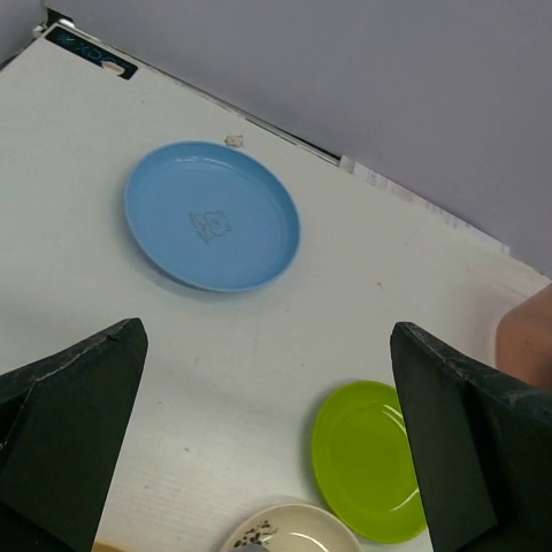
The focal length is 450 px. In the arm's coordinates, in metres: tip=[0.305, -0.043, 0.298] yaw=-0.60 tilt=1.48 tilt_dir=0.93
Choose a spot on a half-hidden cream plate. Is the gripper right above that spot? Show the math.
Half-hidden cream plate: pixel (291, 533)
Where the gripper would land: (132, 475)
Error right in the picture ~ 0.140 m
Error up in the picture ~ -0.036 m
Picture right, in the arm's axes = (cos(yaw), sin(yaw)) = (cos(-0.60), sin(-0.60)) = (0.825, -0.565)
Picture up, in the arm's axes = (-sin(yaw), cos(yaw)) = (0.565, 0.825)
Move = error right * picture right + error up * picture up = 0.140 * (0.825, -0.565) + (-0.036) * (0.565, 0.825) = (0.095, -0.109) m
Target = tip + move = (0.305, -0.043) + (0.095, -0.109) = (0.400, -0.152) m
Distance to move = sqrt(0.095**2 + (-0.109)**2) = 0.145 m
Lined up (within 0.02 m)? 0.145 >= 0.02, so no
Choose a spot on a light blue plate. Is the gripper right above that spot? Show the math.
Light blue plate: pixel (212, 214)
Where the gripper would land: (132, 475)
Error right in the picture ~ 0.035 m
Error up in the picture ~ 0.280 m
Picture right, in the arm's axes = (cos(yaw), sin(yaw)) = (cos(-0.60), sin(-0.60)) = (0.825, -0.565)
Picture up, in the arm's axes = (-sin(yaw), cos(yaw)) = (0.565, 0.825)
Move = error right * picture right + error up * picture up = 0.035 * (0.825, -0.565) + 0.280 * (0.565, 0.825) = (0.187, 0.211) m
Target = tip + move = (0.305, -0.043) + (0.187, 0.211) = (0.492, 0.168) m
Distance to move = sqrt(0.187**2 + 0.211**2) = 0.282 m
Lined up (within 0.02 m)? 0.282 >= 0.02, so no
